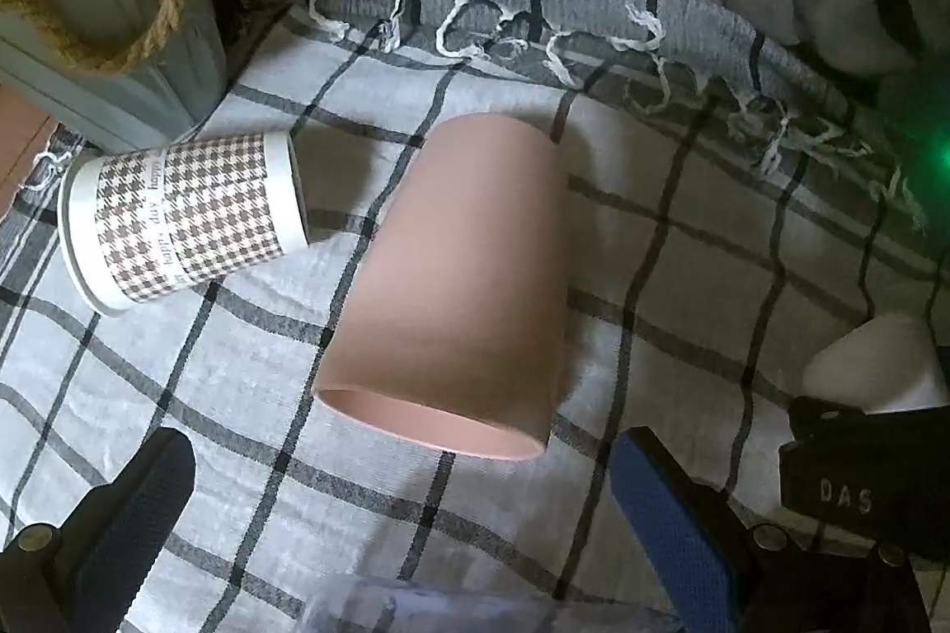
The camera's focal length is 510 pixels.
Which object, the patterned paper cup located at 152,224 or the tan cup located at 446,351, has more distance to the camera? the patterned paper cup
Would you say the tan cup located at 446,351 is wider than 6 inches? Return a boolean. false
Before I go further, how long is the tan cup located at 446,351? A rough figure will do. 5 inches
